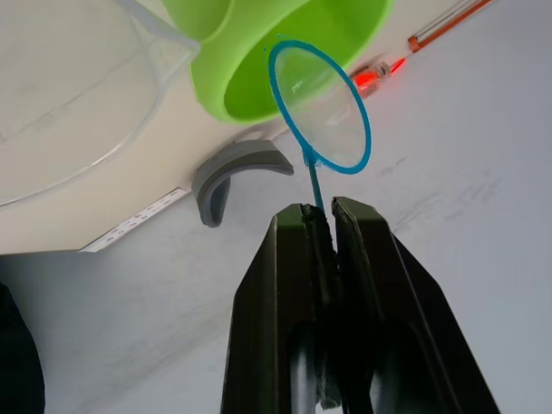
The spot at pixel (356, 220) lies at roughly 2.9 in from the camera.
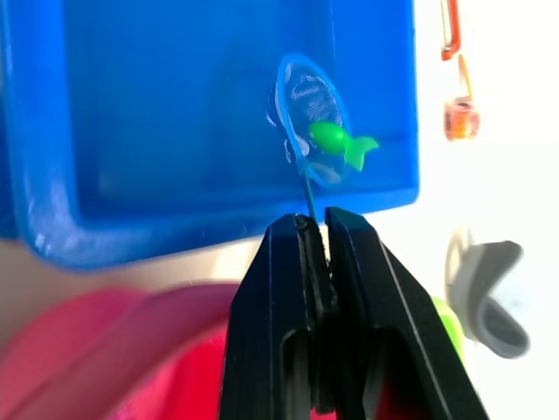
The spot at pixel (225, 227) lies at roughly 3.9 in from the camera.
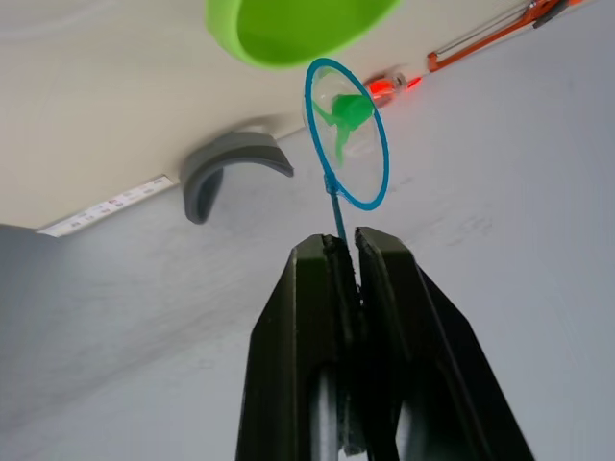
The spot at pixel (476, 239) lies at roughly 24.7 in from the camera.
